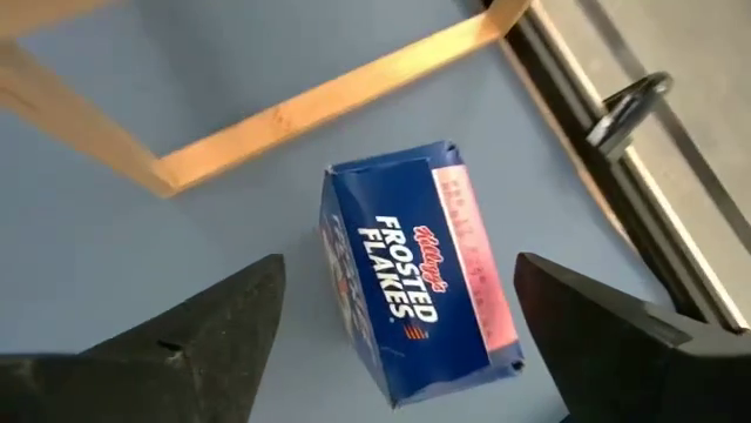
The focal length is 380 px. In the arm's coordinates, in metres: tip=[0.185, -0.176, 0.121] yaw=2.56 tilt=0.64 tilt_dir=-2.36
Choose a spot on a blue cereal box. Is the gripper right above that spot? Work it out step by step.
Blue cereal box: pixel (428, 324)
Where the gripper would land: (410, 273)
Gap right in the picture ≈ 0.002 m
Gap up in the picture ≈ -0.014 m
Picture right, in the arm's axes = (cos(yaw), sin(yaw)) = (cos(2.56), sin(2.56)) = (-0.836, 0.549)
Picture up, in the arm's axes = (-sin(yaw), cos(yaw)) = (-0.549, -0.836)
Move = gap right × picture right + gap up × picture up = 0.002 × (-0.836, 0.549) + (-0.014) × (-0.549, -0.836) = (0.006, 0.013) m
Target = tip + move = (0.185, -0.176) + (0.006, 0.013) = (0.191, -0.163) m
Length of the move = √(0.006² + 0.013²) = 0.014 m
Lined up (within 0.02 m)? 0.014 < 0.02, so yes
